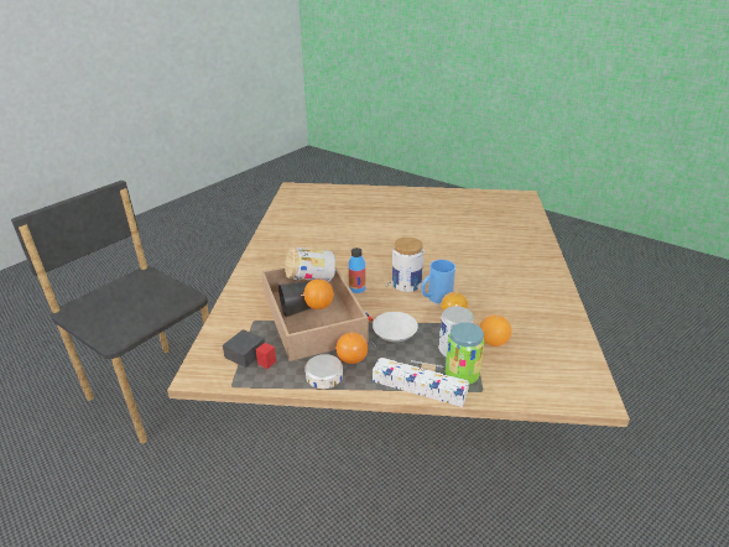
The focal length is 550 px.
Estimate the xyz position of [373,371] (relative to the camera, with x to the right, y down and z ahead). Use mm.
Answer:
(20, 222, 1222)

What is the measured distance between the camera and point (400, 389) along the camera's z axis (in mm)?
1216

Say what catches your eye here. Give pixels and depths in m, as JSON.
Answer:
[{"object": "jar", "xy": [407, 264], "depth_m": 1.486}, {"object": "mug", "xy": [439, 280], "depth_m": 1.454}, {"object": "can", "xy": [323, 371], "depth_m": 1.218}, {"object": "bowl", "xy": [395, 326], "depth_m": 1.404}]

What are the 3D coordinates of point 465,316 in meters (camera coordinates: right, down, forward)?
(0.236, 0.100, 1.262)

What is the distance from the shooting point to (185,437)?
2139mm

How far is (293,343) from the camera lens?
1278mm

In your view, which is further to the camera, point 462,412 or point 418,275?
point 418,275

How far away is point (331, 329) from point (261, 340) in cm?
16.8

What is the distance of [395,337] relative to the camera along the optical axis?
1366mm

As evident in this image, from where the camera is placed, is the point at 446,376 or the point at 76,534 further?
the point at 76,534

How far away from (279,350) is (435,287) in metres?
0.449

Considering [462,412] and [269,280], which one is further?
[269,280]

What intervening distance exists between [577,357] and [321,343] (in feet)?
2.023

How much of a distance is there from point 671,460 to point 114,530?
1.993 metres

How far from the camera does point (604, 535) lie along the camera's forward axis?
1.774 meters

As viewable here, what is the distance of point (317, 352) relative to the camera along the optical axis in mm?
1317

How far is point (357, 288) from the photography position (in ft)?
5.030

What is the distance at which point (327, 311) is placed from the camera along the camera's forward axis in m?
1.463
